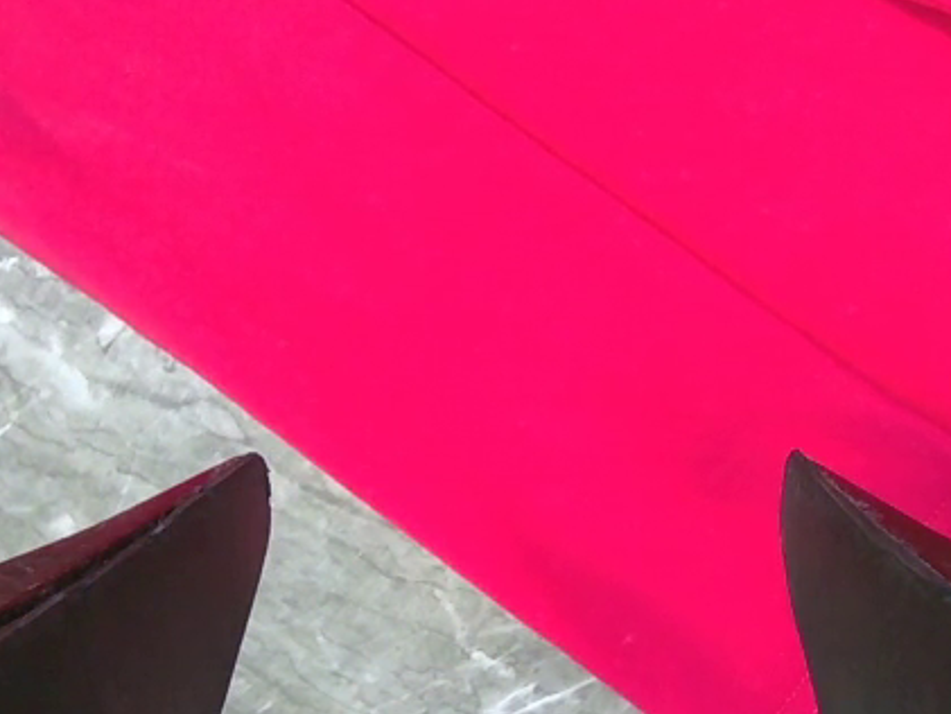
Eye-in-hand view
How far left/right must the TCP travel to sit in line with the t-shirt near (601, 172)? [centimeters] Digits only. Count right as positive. 1.8
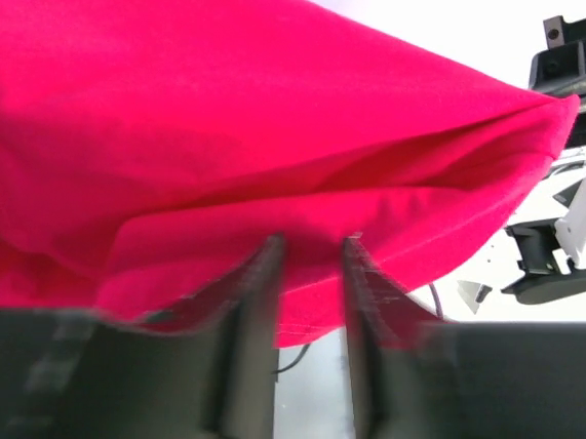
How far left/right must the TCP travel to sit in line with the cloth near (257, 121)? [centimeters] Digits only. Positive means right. -2.1
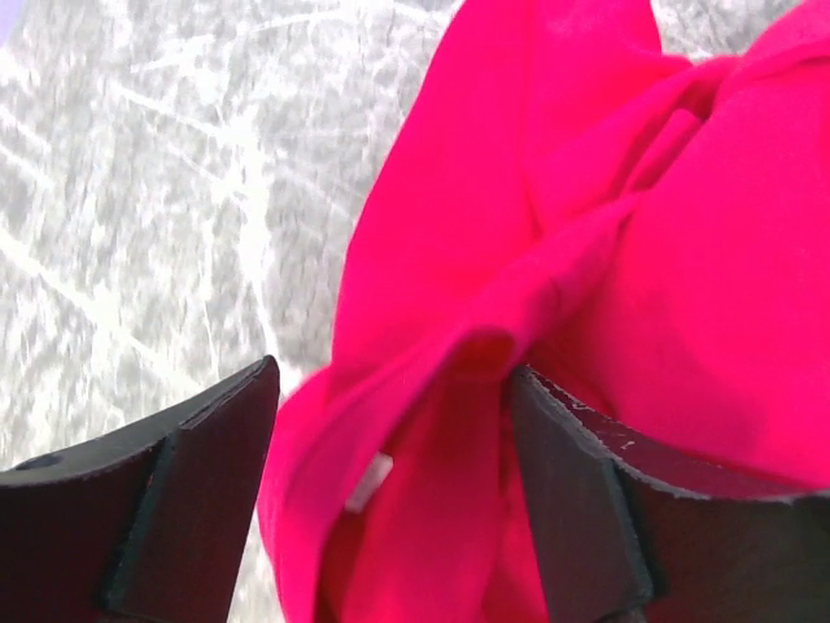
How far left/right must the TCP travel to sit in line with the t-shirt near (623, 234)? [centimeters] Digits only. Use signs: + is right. 6.8
